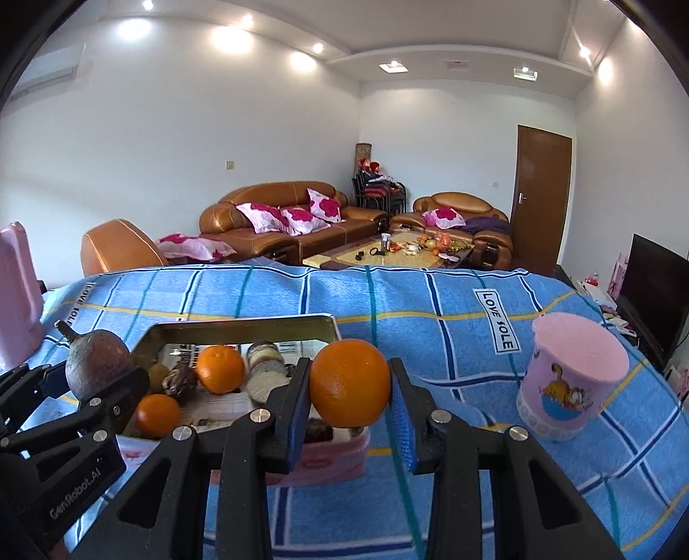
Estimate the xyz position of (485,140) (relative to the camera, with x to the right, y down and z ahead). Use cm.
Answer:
(204.6, -231.3, 301.6)

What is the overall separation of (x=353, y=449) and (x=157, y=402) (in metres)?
0.152

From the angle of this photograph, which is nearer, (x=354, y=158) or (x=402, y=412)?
(x=402, y=412)

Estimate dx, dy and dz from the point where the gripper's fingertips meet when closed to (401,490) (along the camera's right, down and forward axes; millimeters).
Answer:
(35, 90, 8)

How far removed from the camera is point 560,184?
2.630 metres

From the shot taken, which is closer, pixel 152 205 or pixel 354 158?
pixel 152 205

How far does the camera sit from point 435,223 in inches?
118.36

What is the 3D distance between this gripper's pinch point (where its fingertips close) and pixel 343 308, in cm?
17.0

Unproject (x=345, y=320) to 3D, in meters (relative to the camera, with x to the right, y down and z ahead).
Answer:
(-0.002, 0.026, 0.291)

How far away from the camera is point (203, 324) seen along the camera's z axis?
0.240m

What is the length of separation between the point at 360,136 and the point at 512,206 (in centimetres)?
274.3

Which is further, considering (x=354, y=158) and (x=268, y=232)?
(x=354, y=158)

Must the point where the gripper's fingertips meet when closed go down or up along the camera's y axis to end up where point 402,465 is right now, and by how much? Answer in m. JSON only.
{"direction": "down", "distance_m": 0.083}

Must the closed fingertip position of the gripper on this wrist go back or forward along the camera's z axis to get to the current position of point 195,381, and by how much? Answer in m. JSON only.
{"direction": "forward", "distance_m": 0.064}

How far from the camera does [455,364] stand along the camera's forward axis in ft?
0.798

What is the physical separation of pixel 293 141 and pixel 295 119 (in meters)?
0.310

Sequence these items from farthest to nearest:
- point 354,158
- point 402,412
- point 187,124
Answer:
point 354,158 > point 187,124 > point 402,412

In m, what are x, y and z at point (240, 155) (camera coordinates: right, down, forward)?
(-1.120, -1.477, 2.327)

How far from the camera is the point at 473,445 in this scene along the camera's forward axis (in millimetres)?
62

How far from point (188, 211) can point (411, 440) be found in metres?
2.625

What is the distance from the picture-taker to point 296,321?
0.845ft

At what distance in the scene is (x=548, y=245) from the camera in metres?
3.040

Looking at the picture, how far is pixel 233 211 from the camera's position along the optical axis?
2132 mm

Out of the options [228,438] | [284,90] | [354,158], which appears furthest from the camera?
[354,158]

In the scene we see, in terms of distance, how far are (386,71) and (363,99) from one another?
786mm

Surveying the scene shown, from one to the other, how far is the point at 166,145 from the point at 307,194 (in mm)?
1715

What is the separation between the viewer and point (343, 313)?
0.295 m
